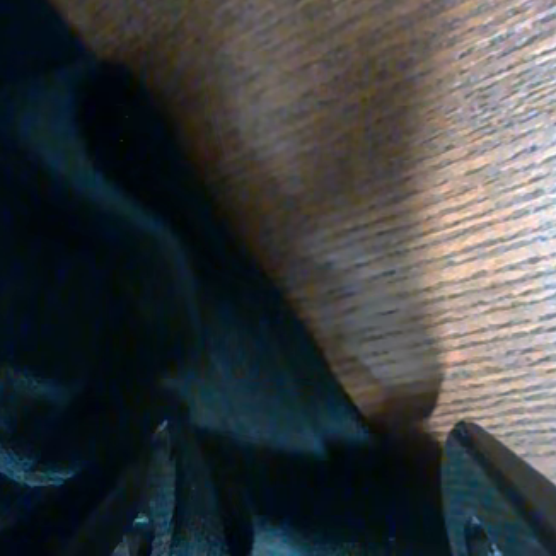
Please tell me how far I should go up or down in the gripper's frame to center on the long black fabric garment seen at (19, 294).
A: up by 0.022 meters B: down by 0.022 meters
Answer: A
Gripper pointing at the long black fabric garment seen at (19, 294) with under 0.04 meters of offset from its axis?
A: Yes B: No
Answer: B
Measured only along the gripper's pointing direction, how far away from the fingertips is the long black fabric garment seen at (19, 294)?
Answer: 0.016 meters
